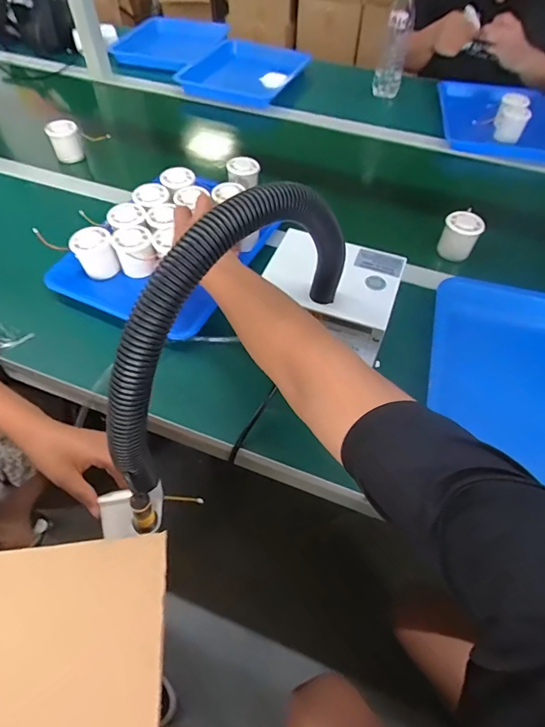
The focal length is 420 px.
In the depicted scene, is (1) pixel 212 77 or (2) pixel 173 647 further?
(1) pixel 212 77

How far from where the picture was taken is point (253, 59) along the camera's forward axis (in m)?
1.200

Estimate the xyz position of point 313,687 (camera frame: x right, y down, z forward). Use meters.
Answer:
(0.049, 0.382, 0.496)

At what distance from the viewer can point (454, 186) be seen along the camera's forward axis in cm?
94.2

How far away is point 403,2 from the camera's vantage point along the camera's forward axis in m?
0.950

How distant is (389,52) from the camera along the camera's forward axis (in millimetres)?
1031

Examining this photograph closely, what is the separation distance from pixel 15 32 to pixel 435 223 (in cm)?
126.0

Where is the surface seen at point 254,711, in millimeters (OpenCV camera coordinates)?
(-39, 754, 914)

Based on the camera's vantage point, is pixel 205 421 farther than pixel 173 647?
No

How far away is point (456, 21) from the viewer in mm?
1096

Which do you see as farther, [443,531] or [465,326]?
[465,326]

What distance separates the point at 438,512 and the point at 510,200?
0.745 metres

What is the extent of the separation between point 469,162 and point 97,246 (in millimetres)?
805

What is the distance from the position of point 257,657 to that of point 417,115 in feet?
4.473

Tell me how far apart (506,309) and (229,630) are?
90.2 cm

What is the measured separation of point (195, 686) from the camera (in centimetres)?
91.0

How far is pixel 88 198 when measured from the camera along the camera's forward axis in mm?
723

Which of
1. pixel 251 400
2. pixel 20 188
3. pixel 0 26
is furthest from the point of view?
pixel 0 26

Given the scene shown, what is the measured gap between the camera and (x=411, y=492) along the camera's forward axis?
26.3 centimetres

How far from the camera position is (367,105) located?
113.5cm

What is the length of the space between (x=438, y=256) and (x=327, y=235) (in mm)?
399

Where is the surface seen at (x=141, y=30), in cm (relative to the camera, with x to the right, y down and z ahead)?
(-38.6, -97.9, 124.0)

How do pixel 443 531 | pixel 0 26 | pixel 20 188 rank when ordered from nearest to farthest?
1. pixel 443 531
2. pixel 20 188
3. pixel 0 26
